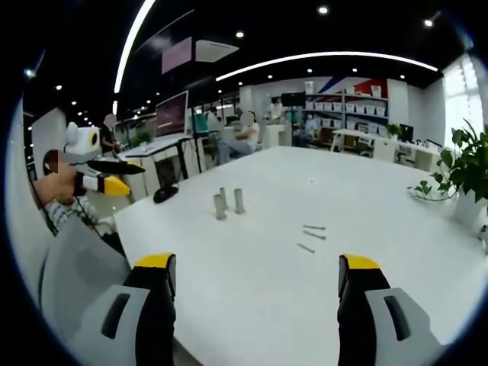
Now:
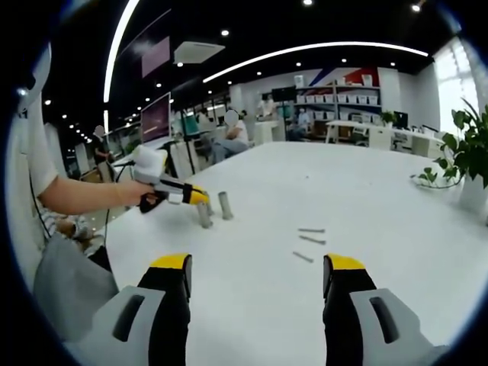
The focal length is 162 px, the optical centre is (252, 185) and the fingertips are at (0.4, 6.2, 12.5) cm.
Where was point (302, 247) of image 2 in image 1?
[305, 240]
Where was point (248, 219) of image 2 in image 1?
[258, 215]
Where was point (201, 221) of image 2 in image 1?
[216, 214]
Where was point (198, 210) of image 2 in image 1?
[214, 203]
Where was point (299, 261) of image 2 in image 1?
[302, 251]
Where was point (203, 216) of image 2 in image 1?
[219, 210]
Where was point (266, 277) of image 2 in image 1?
[274, 263]
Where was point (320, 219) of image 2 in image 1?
[322, 218]
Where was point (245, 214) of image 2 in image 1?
[256, 210]
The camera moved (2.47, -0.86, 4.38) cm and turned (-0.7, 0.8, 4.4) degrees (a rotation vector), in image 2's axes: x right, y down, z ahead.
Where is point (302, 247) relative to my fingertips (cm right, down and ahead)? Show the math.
Match in image 1: (305, 240)
Lens distortion: small
With the camera's turn undone = (305, 240) rotated by (0.7, -0.8, -4.4) degrees = (306, 233)
Disparity in y = 233 - 247 = -14 px
Pixels from centre = 233 - 185 = 48 px
Depth = (focal length * move down - pixels from centre * move ahead) / disparity = (162 * (-0.86) - 48 * 4.38) / (-14) = (-139.32 - 210.24) / (-14) = -349.56 / (-14) = 25.0 cm
Right of the camera ~ 8.4 cm
Down from the camera ~ 10.4 cm
From the fingertips = (right, down, depth) - fingertips = (8.4, 10.4, 25.0) - (0.4, 6.2, 12.5) = (8.0, 4.2, 12.5) cm
Between the fingers? no
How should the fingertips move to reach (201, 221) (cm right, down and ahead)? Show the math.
Match in image 1: (216, 214)
Lens distortion: too large to triangulate
Estimated depth ~ 34.2 cm
Right of the camera ~ -11.3 cm
Down from the camera ~ 8.0 cm
From the fingertips = (right, down, depth) - fingertips = (-11.3, 8.0, 34.2) - (0.4, 6.2, 12.5) = (-11.7, 1.8, 21.7) cm
Between the fingers? no
